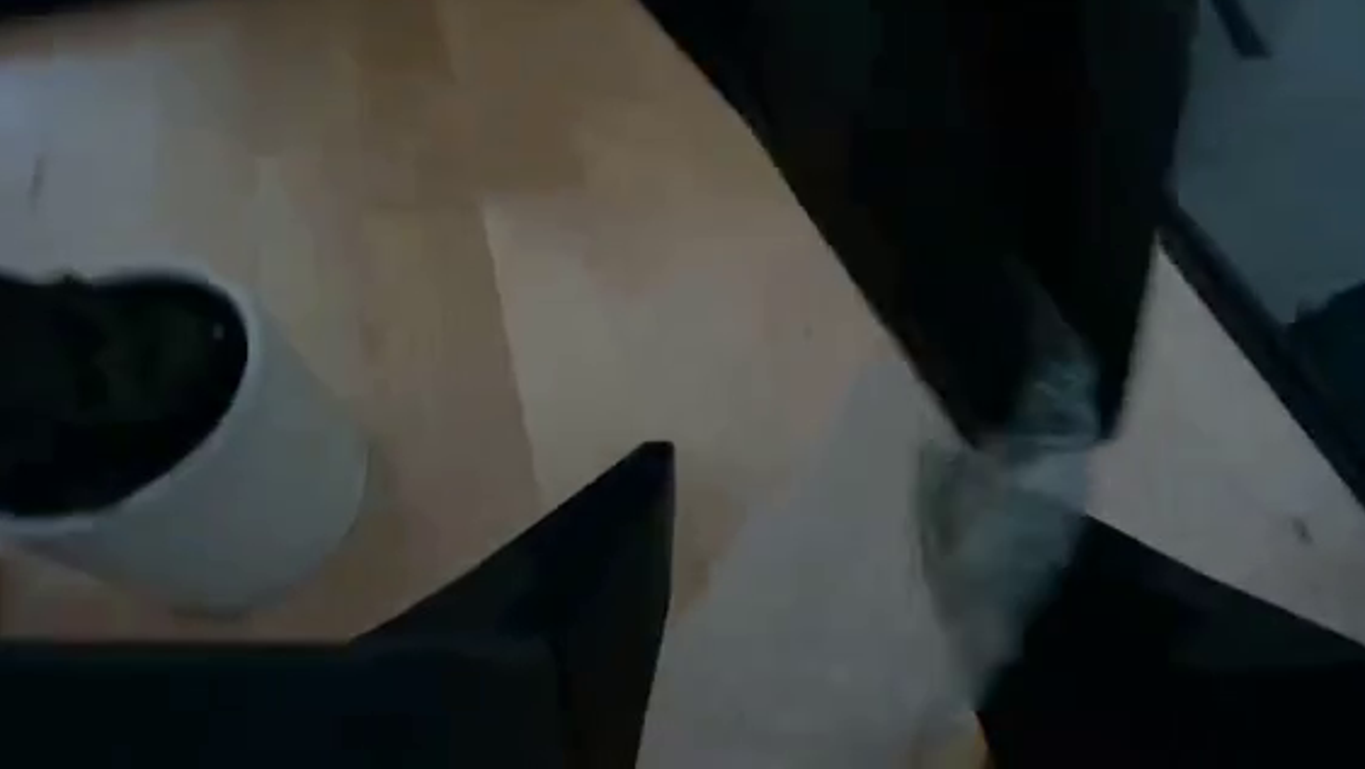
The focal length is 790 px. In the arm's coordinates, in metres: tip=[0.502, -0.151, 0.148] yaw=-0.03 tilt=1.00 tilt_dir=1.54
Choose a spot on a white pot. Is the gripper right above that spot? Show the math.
White pot: pixel (144, 454)
Going straight down, the gripper lands at: (791, 476)
Offset right in the picture ≈ -0.139 m
Offset up in the picture ≈ 0.033 m
Picture right, in the arm's axes = (cos(yaw), sin(yaw)) = (cos(-0.03), sin(-0.03)) = (1.000, -0.030)
Picture up, in the arm's axes = (-sin(yaw), cos(yaw)) = (0.030, 1.000)
Move = offset right * picture right + offset up * picture up = -0.139 * (1.000, -0.030) + 0.033 * (0.030, 1.000) = (-0.138, 0.037) m
Goal = tip + move = (0.502, -0.151) + (-0.138, 0.037) = (0.364, -0.114) m
Length of the move = sqrt((-0.138)^2 + 0.037^2) = 0.143 m
Lined up (within 0.02 m)? 0.143 >= 0.02, so no
